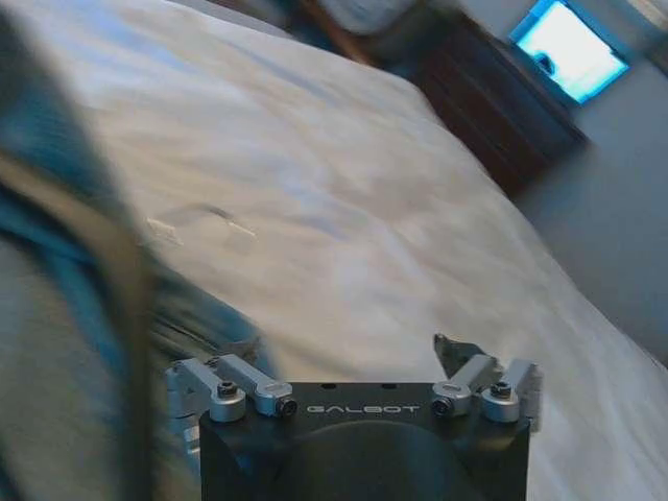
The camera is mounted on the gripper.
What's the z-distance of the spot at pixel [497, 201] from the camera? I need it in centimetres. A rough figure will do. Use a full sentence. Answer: The spot at pixel [497, 201] sits 122 centimetres from the camera.
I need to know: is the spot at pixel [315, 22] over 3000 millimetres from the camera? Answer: no
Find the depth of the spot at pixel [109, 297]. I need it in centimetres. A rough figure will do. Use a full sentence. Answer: Measured from the camera, the spot at pixel [109, 297] is 30 centimetres away.
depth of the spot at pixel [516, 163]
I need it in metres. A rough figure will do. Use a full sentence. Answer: The z-distance from the camera to the spot at pixel [516, 163] is 2.63 metres.
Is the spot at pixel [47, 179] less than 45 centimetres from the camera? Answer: yes
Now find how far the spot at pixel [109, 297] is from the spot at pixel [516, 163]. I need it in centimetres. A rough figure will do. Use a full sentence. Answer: Between the spot at pixel [516, 163] and the spot at pixel [109, 297], the distance is 277 centimetres.
